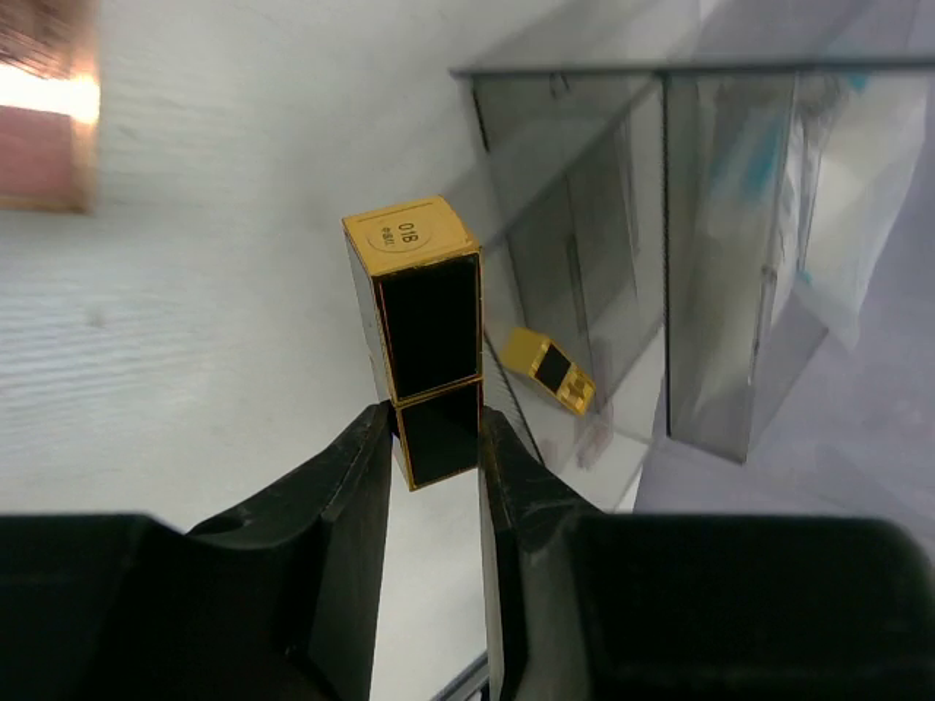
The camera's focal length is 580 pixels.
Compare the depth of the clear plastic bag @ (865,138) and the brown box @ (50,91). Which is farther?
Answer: The clear plastic bag.
